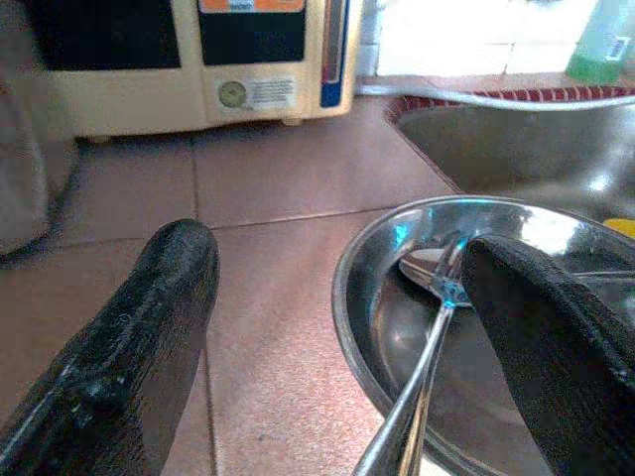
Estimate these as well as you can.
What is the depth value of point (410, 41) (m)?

Point (410, 41) sits about 0.482 meters away.

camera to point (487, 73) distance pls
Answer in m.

That's 0.542 meters.

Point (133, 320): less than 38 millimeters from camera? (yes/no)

No

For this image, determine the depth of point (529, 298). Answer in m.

That's 0.077 meters.

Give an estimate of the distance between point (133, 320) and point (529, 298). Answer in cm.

approx 7.2 centimeters

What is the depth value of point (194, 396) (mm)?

Point (194, 396) sits about 162 millimeters away.

